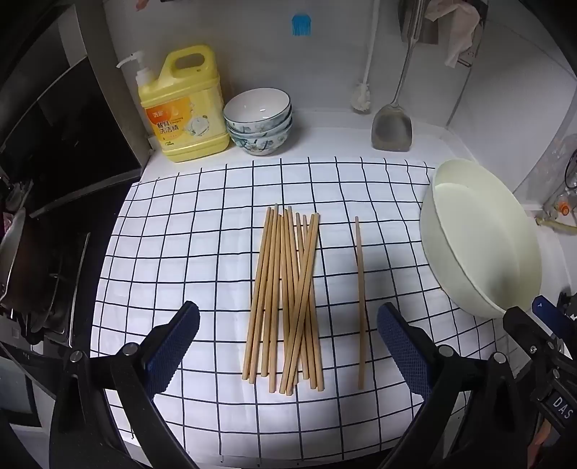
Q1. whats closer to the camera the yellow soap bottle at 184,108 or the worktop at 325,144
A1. yellow soap bottle

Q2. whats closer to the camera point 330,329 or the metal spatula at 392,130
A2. point 330,329

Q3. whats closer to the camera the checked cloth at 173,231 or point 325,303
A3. point 325,303

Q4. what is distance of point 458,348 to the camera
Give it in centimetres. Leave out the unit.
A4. 21.9

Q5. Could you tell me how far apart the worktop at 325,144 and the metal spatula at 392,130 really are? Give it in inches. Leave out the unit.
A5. 5.6

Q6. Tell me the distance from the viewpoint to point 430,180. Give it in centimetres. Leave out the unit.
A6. 35.7

